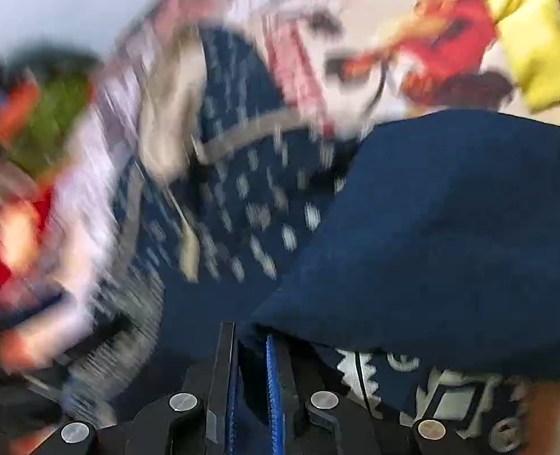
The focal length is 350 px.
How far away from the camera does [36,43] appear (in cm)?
117.1

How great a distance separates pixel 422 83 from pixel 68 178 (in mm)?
629

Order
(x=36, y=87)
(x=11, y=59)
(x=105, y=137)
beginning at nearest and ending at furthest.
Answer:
1. (x=105, y=137)
2. (x=11, y=59)
3. (x=36, y=87)

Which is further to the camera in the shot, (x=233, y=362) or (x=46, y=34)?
(x=46, y=34)

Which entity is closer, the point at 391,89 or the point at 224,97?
the point at 391,89

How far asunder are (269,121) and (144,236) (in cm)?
18.3

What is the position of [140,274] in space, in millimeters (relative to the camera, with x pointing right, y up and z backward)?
(-142, -48, -339)

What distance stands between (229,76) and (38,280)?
0.422 meters

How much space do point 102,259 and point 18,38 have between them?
1.643m

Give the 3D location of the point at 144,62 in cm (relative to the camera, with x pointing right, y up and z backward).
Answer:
(-24.1, 30.5, -56.1)

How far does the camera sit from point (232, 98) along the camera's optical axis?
27.5 cm

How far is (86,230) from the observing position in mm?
459

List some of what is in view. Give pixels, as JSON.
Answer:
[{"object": "yellow cloth", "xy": [532, 42]}]

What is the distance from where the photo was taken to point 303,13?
0.340 metres

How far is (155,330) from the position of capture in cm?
29.9

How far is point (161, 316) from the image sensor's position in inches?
11.78

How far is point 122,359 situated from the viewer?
12.46 inches

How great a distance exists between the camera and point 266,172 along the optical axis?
0.804 ft
